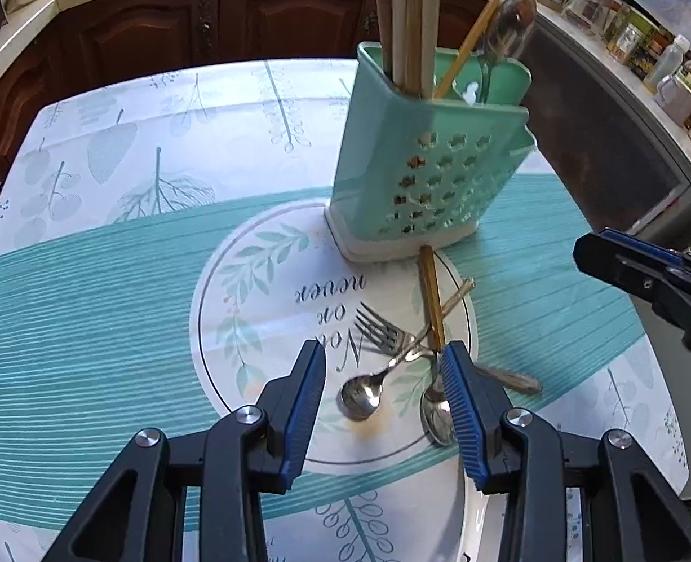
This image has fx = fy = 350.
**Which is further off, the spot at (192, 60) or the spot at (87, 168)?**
The spot at (192, 60).

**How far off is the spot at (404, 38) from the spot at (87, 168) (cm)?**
30.3 centimeters.

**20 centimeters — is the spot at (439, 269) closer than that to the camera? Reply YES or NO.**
NO.

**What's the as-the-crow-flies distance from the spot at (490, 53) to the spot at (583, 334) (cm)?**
24.3 centimeters.

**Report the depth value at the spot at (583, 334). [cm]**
25.4 centimeters.

